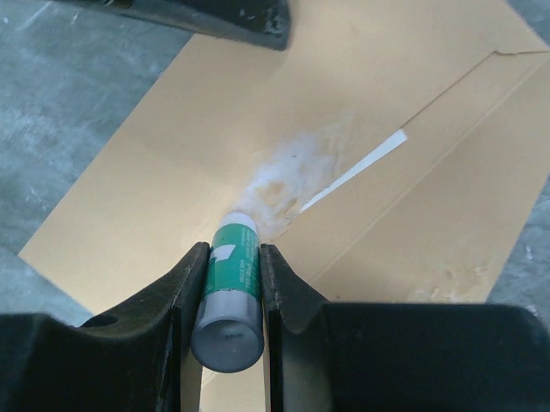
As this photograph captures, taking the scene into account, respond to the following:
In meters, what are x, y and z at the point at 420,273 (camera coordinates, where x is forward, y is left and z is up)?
(0.175, -0.067, -0.031)

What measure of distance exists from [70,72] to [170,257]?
0.092m

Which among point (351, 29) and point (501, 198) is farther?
point (501, 198)

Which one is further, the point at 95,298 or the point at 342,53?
the point at 95,298

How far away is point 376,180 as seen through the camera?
165 mm

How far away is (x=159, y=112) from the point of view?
6.12 inches

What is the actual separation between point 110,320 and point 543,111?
0.180 meters

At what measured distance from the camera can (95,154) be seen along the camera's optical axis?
16.2cm

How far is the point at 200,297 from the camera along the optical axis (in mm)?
114

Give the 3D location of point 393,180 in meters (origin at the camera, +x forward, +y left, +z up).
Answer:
(0.165, -0.051, 0.011)

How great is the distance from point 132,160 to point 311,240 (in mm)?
87

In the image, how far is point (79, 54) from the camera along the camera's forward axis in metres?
0.151

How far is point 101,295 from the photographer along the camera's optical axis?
178 millimetres

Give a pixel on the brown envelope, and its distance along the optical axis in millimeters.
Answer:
[430,215], 170 millimeters

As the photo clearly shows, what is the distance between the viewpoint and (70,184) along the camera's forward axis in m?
0.165

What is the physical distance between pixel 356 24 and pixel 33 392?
15.5cm

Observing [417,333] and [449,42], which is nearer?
[417,333]

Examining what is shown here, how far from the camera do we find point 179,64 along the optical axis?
0.151 m
